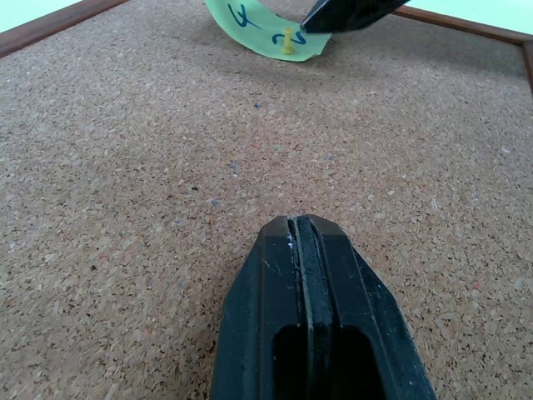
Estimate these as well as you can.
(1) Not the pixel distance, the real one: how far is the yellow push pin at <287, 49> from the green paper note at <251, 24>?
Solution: ~0.032 m
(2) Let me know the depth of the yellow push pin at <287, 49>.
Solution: Roughly 0.188 m.
